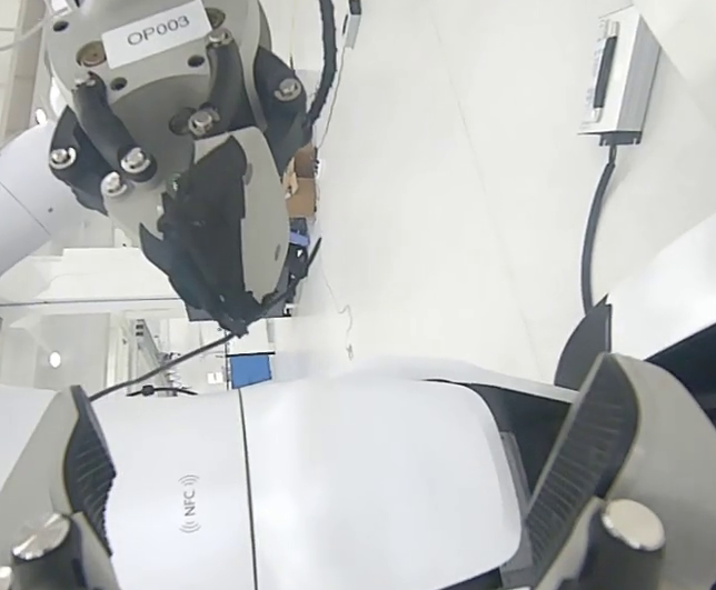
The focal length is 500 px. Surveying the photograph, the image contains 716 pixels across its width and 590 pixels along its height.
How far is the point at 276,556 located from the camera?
1.024ft

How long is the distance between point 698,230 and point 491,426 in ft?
1.532

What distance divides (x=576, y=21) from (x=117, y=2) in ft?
5.082

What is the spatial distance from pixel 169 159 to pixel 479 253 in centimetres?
182.5

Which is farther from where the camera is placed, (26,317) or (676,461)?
(26,317)

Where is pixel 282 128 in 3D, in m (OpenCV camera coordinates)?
(-0.025, -0.052, 0.164)

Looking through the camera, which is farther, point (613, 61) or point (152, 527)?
point (613, 61)

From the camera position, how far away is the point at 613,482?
74 mm

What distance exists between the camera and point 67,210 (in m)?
0.495

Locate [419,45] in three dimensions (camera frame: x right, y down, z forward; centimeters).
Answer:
(27.1, -112.7, 244.9)

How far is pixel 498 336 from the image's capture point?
1.774 metres

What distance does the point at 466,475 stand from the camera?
0.353m

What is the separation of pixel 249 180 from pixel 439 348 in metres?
2.173

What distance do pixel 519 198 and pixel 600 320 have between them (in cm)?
93.1

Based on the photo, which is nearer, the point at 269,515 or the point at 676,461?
the point at 676,461

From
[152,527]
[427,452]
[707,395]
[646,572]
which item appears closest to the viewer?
[646,572]

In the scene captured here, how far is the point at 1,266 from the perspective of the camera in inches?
19.60

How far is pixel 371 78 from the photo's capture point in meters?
3.090

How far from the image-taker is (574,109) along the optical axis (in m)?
1.437

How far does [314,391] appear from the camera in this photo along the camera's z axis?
0.380 metres

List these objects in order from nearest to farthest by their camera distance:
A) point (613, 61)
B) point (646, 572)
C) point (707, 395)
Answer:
1. point (646, 572)
2. point (707, 395)
3. point (613, 61)

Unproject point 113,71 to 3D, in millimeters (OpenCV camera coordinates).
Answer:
(-79, -70, 162)

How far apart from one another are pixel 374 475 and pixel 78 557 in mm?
287
